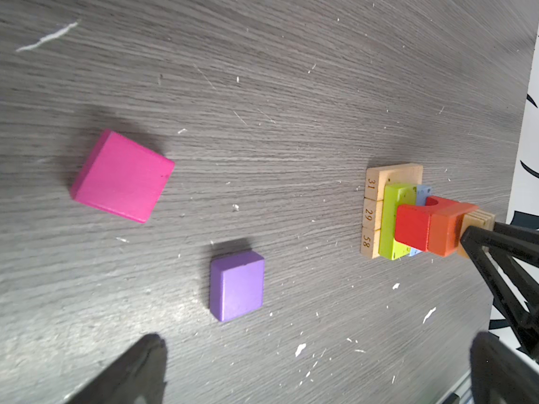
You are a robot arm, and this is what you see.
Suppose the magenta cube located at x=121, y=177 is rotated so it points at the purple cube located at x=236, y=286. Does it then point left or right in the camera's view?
Right
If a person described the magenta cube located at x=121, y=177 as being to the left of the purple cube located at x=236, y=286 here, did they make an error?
No
